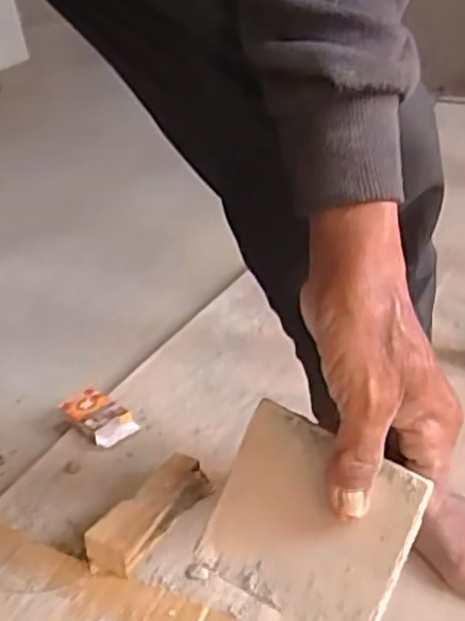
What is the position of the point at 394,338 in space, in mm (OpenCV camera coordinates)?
(75, 13, 322)

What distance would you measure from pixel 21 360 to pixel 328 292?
91.2 cm

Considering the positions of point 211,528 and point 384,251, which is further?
point 211,528

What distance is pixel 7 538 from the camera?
741 millimetres

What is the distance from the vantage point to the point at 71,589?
667mm

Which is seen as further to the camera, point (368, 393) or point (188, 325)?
point (188, 325)

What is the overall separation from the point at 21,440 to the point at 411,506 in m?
0.700

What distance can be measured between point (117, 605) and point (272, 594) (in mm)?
353

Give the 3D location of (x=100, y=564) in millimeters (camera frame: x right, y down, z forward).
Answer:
(-127, 245, 678)

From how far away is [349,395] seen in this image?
324mm

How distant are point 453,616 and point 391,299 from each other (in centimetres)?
40.9

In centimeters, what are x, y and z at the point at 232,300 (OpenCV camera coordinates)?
(0.1, -1.4, 110.7)

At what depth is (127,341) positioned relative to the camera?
109.8 centimetres

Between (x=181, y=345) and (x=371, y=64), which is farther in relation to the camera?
(x=181, y=345)

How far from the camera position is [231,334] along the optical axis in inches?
40.41

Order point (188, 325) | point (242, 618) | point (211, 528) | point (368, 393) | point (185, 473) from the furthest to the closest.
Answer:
point (188, 325) → point (185, 473) → point (242, 618) → point (211, 528) → point (368, 393)

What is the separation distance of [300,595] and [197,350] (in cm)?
67.9

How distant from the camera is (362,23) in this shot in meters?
0.333

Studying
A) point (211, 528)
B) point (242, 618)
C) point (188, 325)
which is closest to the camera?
point (211, 528)

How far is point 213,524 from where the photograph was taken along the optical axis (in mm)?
381

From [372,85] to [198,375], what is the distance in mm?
675

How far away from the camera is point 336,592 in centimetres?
33.6

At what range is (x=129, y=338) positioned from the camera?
1.104 m
